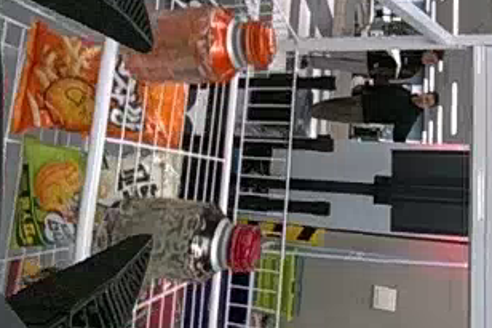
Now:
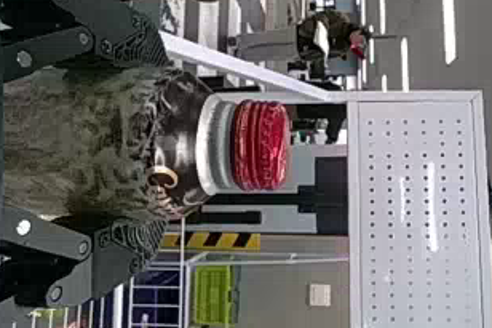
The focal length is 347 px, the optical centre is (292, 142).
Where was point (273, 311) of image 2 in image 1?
[335, 309]
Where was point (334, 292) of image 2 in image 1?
[401, 297]
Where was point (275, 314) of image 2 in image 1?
[336, 313]
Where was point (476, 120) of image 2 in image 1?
out of view
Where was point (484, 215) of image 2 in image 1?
out of view
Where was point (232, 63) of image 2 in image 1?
out of view
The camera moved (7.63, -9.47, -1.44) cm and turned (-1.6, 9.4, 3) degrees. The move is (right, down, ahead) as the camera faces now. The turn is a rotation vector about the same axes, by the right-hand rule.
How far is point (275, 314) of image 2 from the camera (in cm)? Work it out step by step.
In image 1: (336, 313)
Lens distortion: small
Without the rotation = (336, 313) rotated by (1.6, -9.4, -3) degrees = (287, 299)
Shift in y = 299 − 314 = -15 px
Pixels from centre = 299 − 142 = 157 px
Depth = (focal length × move down − pixels from centre × move ahead) / shift = (347 × (-9.47) − 157 × (-1.44)) / (-15) = (-3286.09 − (-226.08)) / (-15) = -3060.01 / (-15) = 204.0 cm
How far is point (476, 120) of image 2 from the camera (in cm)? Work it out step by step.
In image 1: out of view, so can't triangulate
Estimated depth ≈ 48.2 cm
